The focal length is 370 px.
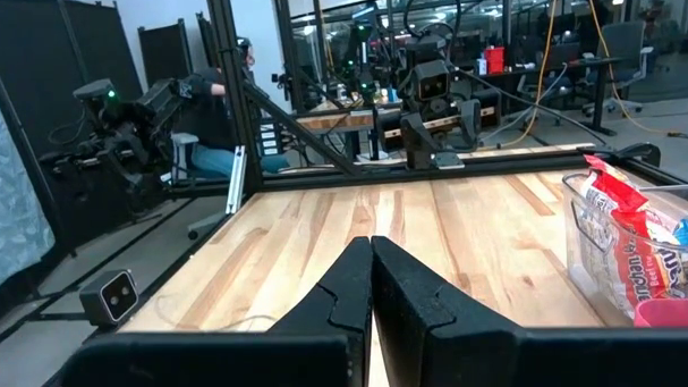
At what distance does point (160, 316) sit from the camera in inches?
16.33

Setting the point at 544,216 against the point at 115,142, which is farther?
the point at 115,142

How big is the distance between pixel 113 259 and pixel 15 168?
2.700ft

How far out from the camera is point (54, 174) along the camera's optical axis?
664mm

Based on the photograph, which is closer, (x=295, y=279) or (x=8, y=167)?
(x=295, y=279)

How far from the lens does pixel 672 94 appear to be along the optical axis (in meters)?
4.379

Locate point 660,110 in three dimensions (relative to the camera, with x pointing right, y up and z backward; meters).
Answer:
(3.710, 0.970, -4.333)

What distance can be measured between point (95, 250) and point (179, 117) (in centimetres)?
243.3

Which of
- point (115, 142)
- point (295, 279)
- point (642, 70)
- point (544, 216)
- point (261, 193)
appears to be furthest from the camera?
point (642, 70)

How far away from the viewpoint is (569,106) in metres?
4.385

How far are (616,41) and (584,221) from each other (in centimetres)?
490.6

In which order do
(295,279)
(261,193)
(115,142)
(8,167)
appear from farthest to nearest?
1. (8,167)
2. (261,193)
3. (115,142)
4. (295,279)

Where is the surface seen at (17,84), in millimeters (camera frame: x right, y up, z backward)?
(-2158, 720, -2410)

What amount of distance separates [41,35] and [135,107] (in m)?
2.779

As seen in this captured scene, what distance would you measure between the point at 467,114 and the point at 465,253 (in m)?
0.207

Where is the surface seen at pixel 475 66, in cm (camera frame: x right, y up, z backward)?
(140.8, 135.9, -397.1)

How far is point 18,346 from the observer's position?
5.747ft

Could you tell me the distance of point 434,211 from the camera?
1.978 ft

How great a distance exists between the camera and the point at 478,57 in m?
4.035

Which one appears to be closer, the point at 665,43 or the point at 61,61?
the point at 61,61

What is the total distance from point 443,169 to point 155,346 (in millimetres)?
745

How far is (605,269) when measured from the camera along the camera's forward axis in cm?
31.2

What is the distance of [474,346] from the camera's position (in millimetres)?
44
